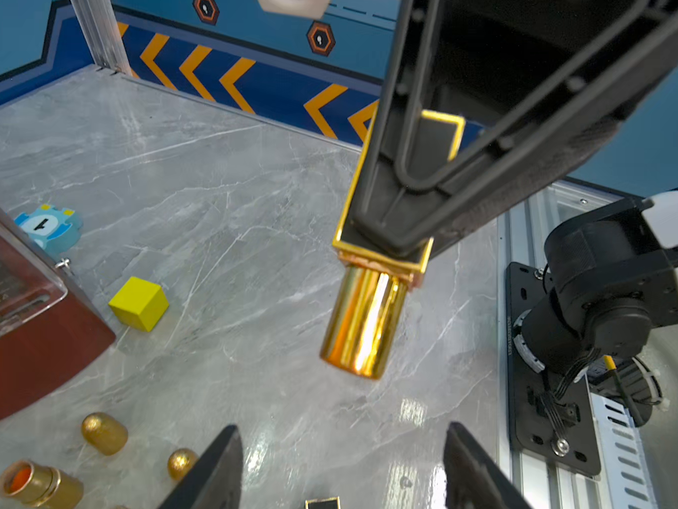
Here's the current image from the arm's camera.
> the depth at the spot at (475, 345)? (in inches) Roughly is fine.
13 in
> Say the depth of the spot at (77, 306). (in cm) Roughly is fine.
26 cm
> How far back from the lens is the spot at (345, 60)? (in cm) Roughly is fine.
51 cm
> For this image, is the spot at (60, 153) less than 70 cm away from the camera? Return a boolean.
true
